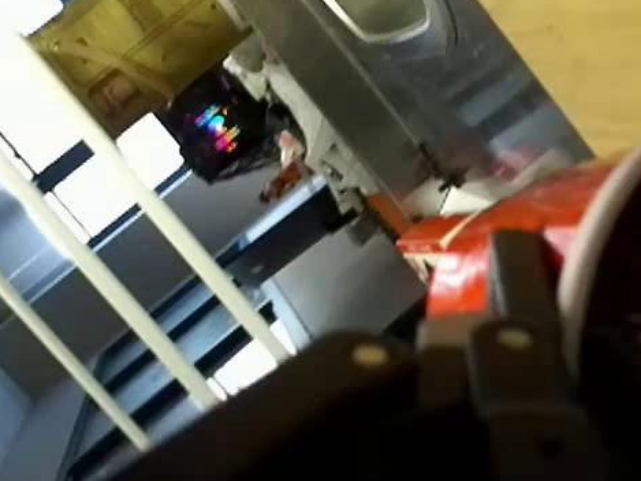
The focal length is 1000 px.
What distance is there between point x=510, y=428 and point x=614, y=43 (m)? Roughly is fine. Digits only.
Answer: 0.46
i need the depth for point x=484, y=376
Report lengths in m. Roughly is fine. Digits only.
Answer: 0.12
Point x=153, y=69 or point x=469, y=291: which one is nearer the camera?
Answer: point x=469, y=291
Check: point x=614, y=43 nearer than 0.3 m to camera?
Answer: no
